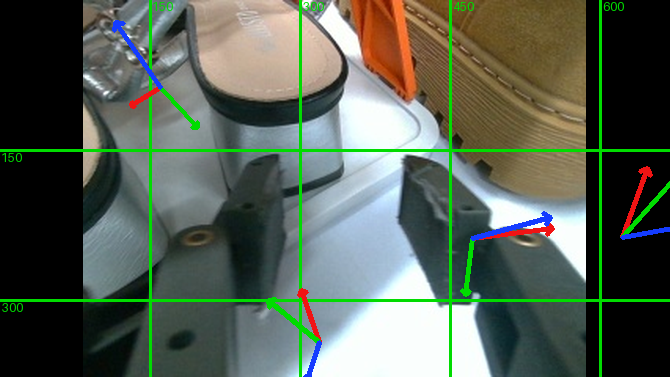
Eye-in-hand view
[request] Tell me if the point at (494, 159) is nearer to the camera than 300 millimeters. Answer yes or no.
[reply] yes
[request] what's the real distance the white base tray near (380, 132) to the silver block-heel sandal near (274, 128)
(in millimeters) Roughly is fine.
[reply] 77
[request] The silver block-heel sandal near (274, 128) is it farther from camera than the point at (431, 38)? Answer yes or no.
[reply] no
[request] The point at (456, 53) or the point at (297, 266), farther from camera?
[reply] point at (456, 53)
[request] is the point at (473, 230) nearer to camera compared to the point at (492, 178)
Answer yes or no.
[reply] yes
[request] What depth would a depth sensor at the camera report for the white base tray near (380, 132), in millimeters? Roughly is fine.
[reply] 173
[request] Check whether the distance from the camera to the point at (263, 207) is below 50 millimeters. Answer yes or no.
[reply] no
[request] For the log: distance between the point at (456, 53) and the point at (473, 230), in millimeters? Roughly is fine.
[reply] 118
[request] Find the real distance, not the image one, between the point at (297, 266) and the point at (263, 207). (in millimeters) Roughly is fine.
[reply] 67
